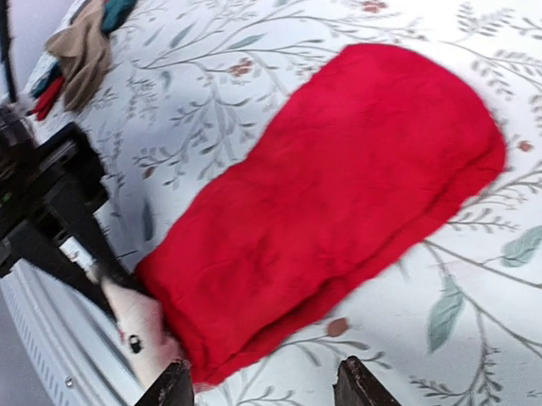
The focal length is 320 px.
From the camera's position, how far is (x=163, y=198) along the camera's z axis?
7.52 inches

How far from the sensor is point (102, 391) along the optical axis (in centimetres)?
17.9

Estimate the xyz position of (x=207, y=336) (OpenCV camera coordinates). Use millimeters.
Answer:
(-28, 61, 137)

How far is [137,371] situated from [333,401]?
87 mm

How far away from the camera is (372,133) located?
12.7 cm

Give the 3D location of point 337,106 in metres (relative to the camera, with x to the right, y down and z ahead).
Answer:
(0.030, -0.043, 0.137)

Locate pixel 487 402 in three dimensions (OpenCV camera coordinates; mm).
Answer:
(82, 74, 87)

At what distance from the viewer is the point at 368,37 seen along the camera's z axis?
5.90 inches

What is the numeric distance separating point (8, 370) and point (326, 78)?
46.5 cm

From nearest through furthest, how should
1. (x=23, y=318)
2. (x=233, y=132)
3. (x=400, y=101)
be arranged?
(x=400, y=101) → (x=233, y=132) → (x=23, y=318)

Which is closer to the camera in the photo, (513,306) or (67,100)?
(513,306)

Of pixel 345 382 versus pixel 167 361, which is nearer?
pixel 345 382

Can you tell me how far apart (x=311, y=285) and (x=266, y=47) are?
0.141m

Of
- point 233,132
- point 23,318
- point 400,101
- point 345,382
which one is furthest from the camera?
point 23,318

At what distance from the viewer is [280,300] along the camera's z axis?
4.94 inches

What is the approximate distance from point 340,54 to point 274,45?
0.052 metres

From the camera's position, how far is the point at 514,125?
0.349 ft

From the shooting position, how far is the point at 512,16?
4.44 inches

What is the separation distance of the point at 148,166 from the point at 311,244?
13.3 cm

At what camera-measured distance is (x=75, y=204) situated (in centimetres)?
14.5

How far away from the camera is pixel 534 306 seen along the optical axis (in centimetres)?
8.8

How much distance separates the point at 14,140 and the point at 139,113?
0.162 meters

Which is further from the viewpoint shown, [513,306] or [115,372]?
[115,372]
